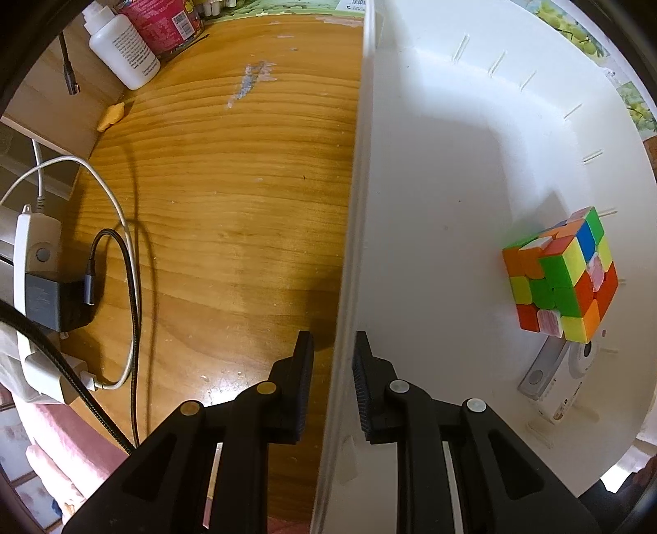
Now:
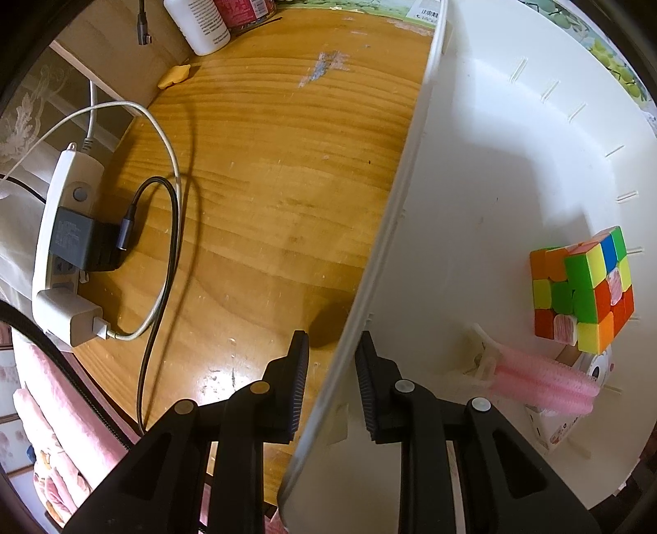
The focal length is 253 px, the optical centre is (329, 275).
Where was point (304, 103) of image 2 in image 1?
[233, 125]
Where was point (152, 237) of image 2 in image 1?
[115, 287]
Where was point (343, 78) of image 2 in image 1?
[270, 90]
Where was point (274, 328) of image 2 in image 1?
[240, 361]
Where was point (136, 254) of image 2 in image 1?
[103, 305]
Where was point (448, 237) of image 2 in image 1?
[397, 240]
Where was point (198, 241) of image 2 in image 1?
[155, 286]
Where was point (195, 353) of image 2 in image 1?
[174, 393]
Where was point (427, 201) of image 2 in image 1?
[369, 207]
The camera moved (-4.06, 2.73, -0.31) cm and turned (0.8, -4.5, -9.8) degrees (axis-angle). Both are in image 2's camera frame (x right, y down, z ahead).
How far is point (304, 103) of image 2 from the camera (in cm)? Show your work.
Same point in image 1: (233, 125)
Lens distortion: too large to triangulate
Depth by eye ≈ 32.7 cm
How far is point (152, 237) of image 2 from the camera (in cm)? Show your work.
Same point in image 1: (115, 287)
Lens distortion: too large to triangulate
Depth by eye ≈ 33.2 cm
